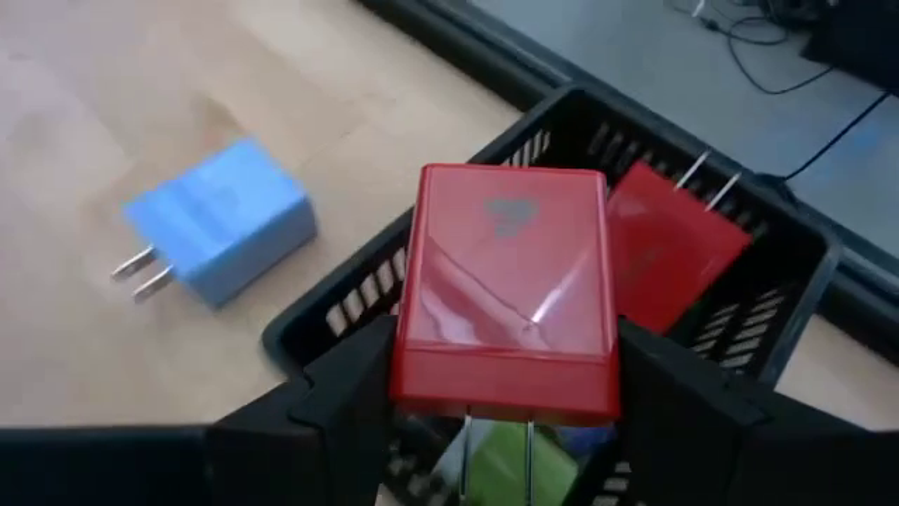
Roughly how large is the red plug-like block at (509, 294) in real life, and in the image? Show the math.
Real size: about 5.5 cm
Endpoints: (503, 417), (517, 169)
Size in the image = sqrt((517 - 503)^2 + (417 - 169)^2) = 248 px
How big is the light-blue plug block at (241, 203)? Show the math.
Real size: about 5.4 cm
Endpoints: (166, 260), (283, 173)
Size in the image = sqrt((283 - 166)^2 + (260 - 173)^2) = 146 px
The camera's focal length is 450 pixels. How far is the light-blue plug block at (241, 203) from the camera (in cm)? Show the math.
Depth = focal length * real size / size in the image = 450 * 5.4 / 146 = 16.6 cm
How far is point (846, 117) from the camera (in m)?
1.576
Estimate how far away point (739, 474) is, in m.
0.059
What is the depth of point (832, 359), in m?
0.184
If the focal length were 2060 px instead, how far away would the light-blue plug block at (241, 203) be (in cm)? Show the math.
Depth = focal length * real size / size in the image = 2060 * 5.4 / 146 = 76.2 cm
